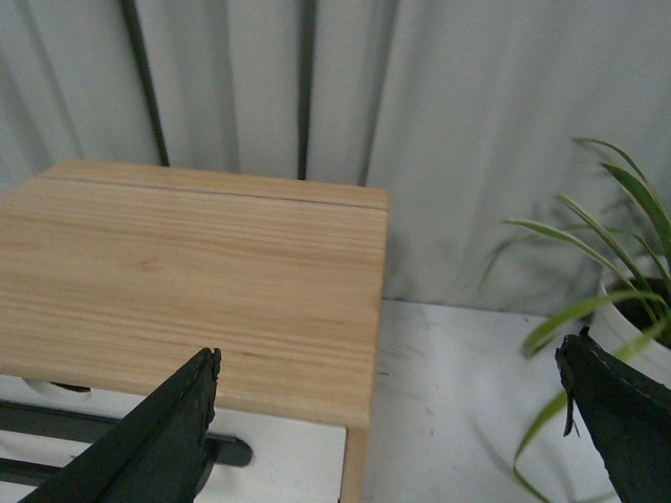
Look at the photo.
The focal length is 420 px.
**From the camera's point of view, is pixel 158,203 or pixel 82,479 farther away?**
Pixel 158,203.

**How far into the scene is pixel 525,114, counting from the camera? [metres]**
About 0.417 m.

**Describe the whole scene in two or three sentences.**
A cabinet-like box with a light wood top and a white front with dark horizontal bars stands on a white surface. To its right is a plant with long green leaves in a white pot, and a pale grey curtain hangs behind. Two black gripper fingers reach in from the lower corners.

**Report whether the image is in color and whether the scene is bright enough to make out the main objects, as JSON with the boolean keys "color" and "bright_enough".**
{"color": true, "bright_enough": true}

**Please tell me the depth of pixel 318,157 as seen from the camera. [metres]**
About 0.470 m.

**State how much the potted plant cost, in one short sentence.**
I can't tell the plant's price from a photo.

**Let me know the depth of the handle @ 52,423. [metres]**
About 0.247 m.

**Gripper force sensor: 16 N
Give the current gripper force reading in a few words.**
16 N

